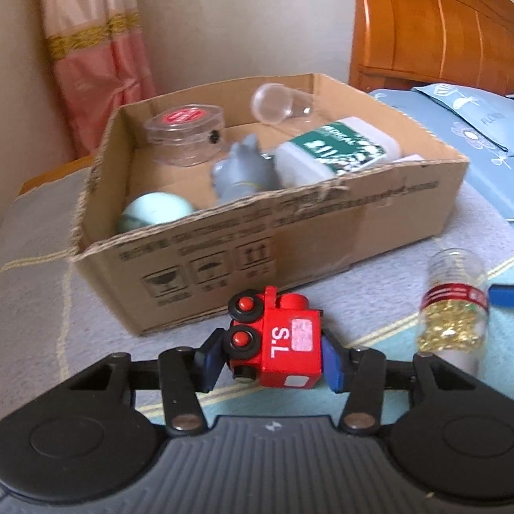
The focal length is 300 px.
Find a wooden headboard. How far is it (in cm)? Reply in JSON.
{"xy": [407, 43], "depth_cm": 70.9}
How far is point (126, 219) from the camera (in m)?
0.18
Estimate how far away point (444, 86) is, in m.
0.73
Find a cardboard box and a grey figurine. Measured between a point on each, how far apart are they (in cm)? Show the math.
Cardboard box: at (158, 277), depth ~ 13.5 cm
Grey figurine: at (244, 174), depth ~ 17.7 cm
Offset in the image plane ~ 7.3 cm
Depth offset = 17.7 - 13.5 = 4.2 cm
Distance = sqrt(offset in the image plane**2 + depth offset**2) = sqrt(7.3**2 + 4.2**2) = 8.4 cm
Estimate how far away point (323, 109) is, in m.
0.33
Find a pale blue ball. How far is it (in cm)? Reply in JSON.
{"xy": [158, 207], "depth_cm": 18.5}
